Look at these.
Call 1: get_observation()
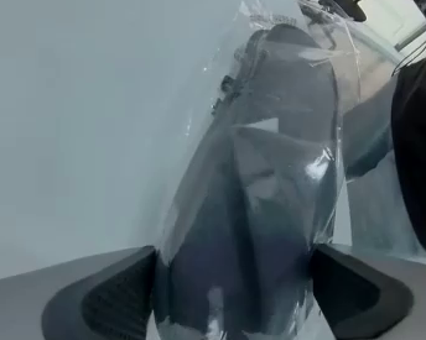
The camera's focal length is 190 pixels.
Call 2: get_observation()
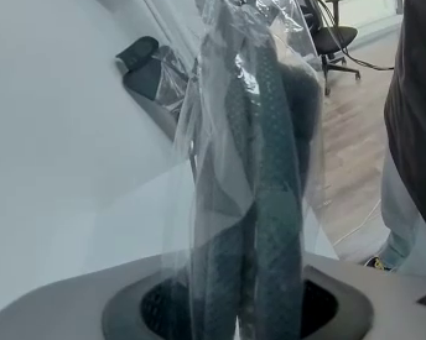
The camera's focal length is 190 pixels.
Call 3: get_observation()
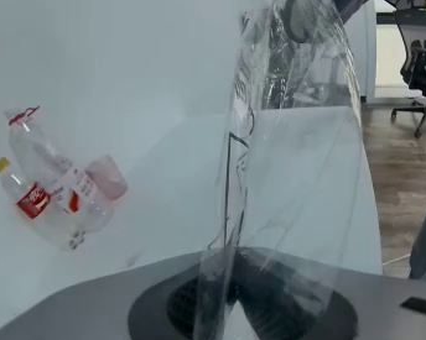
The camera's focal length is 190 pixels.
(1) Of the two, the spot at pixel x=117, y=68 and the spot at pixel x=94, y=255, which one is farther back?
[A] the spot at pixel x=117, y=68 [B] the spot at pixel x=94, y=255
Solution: [A]
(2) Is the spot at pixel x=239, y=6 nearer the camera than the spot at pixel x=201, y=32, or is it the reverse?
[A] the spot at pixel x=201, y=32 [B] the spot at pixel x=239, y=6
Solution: [A]
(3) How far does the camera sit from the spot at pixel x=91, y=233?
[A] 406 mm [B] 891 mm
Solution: [A]
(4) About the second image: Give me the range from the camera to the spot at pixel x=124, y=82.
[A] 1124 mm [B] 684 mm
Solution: [A]
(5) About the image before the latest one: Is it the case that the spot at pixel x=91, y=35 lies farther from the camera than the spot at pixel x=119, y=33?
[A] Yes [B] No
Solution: [B]
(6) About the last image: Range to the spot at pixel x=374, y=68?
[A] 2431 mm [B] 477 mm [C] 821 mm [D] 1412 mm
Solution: [D]
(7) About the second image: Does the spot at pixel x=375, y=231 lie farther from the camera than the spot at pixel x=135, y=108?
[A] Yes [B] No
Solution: [B]
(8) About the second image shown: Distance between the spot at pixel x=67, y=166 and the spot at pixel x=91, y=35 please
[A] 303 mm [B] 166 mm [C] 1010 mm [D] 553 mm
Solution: [C]
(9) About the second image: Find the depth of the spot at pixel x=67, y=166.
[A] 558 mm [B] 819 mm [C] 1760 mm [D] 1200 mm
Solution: [A]
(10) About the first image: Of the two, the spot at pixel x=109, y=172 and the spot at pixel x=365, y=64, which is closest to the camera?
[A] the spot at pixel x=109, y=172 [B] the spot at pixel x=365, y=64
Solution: [A]
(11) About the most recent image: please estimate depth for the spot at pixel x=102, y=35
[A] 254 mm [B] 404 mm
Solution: [B]
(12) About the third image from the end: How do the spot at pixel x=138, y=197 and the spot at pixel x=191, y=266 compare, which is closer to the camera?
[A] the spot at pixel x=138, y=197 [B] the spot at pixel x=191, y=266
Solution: [B]
